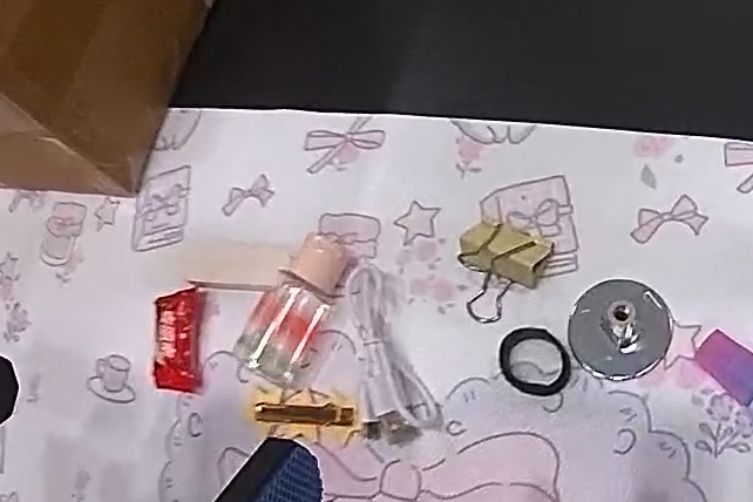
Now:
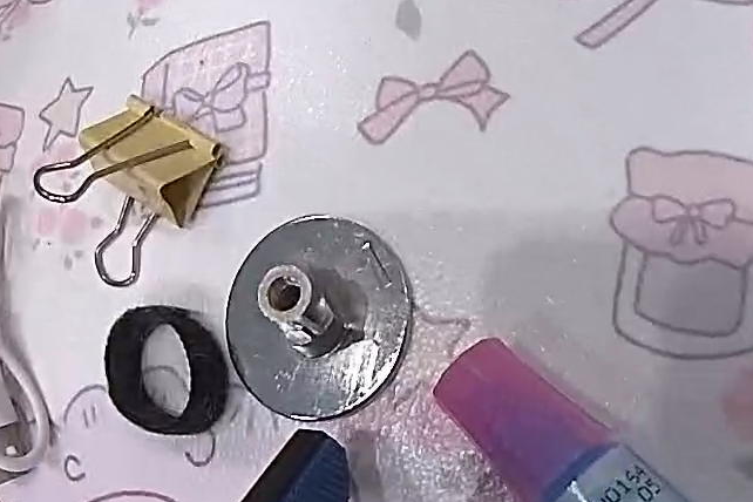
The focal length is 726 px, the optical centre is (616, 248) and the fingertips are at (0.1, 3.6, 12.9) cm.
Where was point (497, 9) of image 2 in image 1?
[695, 173]
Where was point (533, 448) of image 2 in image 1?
[744, 375]
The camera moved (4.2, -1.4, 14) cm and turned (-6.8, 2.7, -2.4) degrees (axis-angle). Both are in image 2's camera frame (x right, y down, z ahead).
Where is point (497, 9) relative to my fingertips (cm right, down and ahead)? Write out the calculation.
Same point in image 1: (695, 173)
Lens distortion: small
Without the rotation = (695, 173) rotated by (6.8, -2.7, 2.4) degrees = (667, 88)
Parallax in x = 667 − 497 = 170 px
Pixels from centre = 667 − 616 = 51 px
Depth = (focal length × move right − pixels from centre × move ahead) ÷ parallax = (726 × 4.2 − 51 × 14) ÷ 170 = (3049.2 − 714) ÷ 170 = 2335.2 ÷ 170 = 13.7 cm
Right of the camera ≈ -2.4 cm
Down from the camera ≈ -4.8 cm
From the fingertips = (right, down, depth) − fingertips = (-2.4, -4.8, 13.7) − (0.1, 3.6, 12.9) = (-2.5, -8.4, 0.8) cm
If I closed now, would that point be between the fingertips? no
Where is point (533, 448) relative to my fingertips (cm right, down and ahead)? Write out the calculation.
Same point in image 1: (744, 375)
Lens distortion: small
Without the rotation = (744, 375) rotated by (6.8, -2.7, 2.4) degrees = (704, 291)
Parallax in x = 704 − 533 = 171 px
Pixels from centre = 704 − 616 = 88 px
Depth = (focal length × move right − pixels from centre × move ahead) ÷ parallax = (726 × 4.2 − 88 × 14) ÷ 171 = (3049.2 − 1232) ÷ 171 = 1817.2 ÷ 171 = 10.6 cm
Right of the camera = (x − centre x) × depth ÷ focal length = (533 − 616) × 10.6 ÷ 726 = -1.2 cm
Down from the camera = (y − centre y) × depth ÷ focal length = (448 − 248) × 10.6 ÷ 726 = 2.9 cm
From the fingertips = (right, down, depth) − fingertips = (-1.2, 2.9, 10.6) − (0.1, 3.6, 12.9) = (-1.3, -0.7, -2.3) cm
If I closed now, would that point be between the fingertips? maybe
